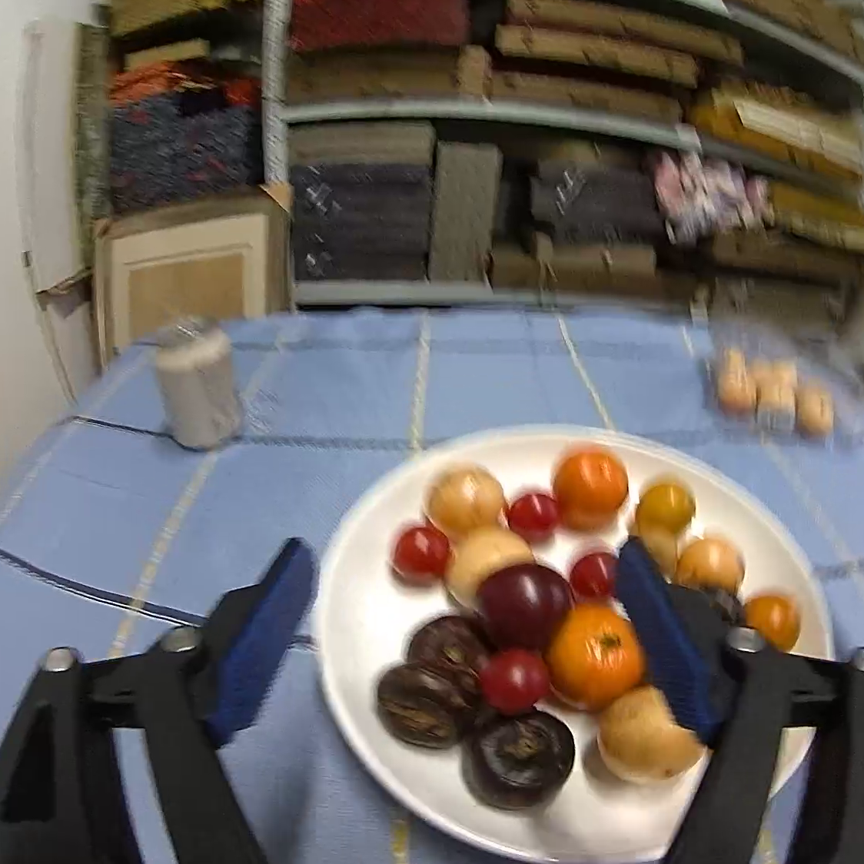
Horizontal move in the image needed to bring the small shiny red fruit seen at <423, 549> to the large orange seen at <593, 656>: right.
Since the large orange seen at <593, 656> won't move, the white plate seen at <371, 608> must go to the right in the image to meet it.
